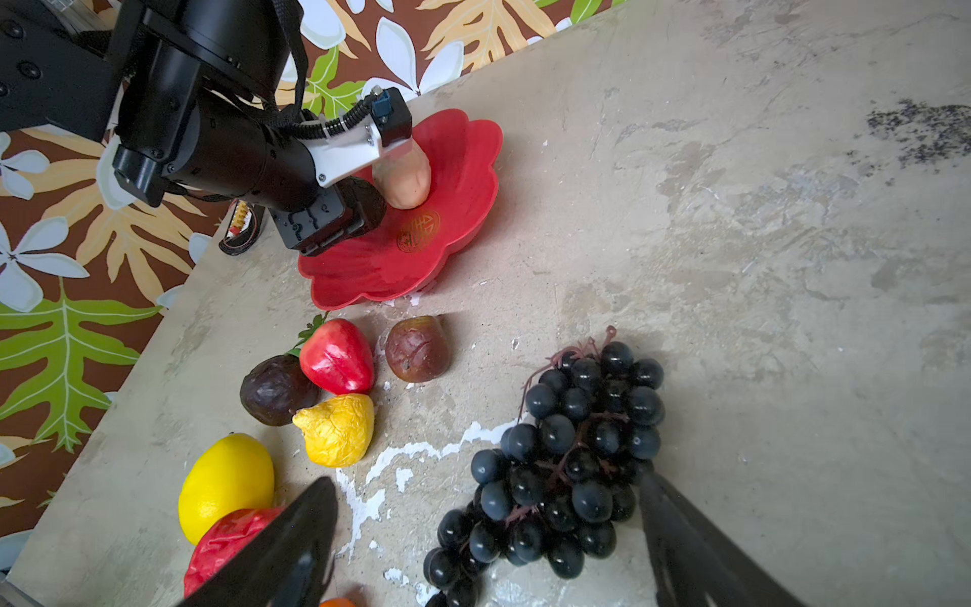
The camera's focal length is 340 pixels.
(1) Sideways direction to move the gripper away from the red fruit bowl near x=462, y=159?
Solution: right
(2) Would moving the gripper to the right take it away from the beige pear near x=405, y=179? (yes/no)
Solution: yes
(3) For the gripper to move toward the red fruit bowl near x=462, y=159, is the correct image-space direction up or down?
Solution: up
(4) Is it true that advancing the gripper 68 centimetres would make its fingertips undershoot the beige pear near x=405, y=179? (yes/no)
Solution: no
